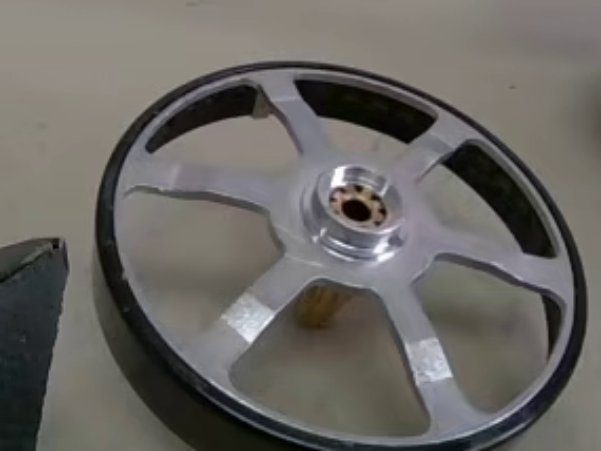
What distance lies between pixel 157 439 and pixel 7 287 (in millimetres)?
62

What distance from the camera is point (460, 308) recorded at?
0.164 m

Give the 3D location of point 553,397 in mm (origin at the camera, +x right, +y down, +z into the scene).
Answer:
(39, 27, 133)

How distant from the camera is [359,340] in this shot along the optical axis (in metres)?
0.159

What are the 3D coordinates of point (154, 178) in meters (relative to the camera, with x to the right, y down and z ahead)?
(-0.025, -0.008, 0.142)

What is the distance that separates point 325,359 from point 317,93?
54 mm

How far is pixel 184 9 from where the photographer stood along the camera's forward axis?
27.1 cm

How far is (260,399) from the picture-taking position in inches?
5.70

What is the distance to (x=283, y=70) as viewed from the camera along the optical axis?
0.540ft

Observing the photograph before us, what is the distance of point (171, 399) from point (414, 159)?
0.208 feet

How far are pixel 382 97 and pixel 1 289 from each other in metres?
0.106

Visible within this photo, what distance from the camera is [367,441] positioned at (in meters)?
0.121

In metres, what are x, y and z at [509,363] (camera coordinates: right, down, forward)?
(0.038, 0.025, 0.154)

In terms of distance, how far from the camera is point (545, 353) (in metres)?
0.156

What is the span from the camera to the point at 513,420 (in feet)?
0.418

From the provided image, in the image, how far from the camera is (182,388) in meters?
0.121
